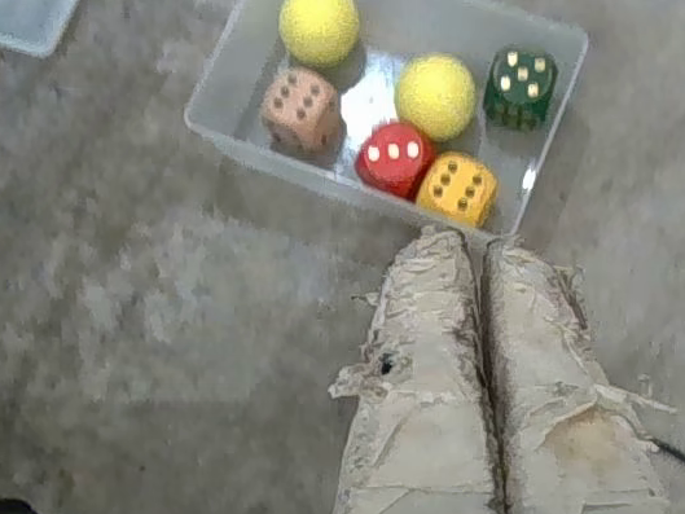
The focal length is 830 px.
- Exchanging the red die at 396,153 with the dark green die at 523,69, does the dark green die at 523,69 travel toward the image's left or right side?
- left
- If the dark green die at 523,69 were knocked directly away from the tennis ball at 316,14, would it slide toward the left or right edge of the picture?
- right
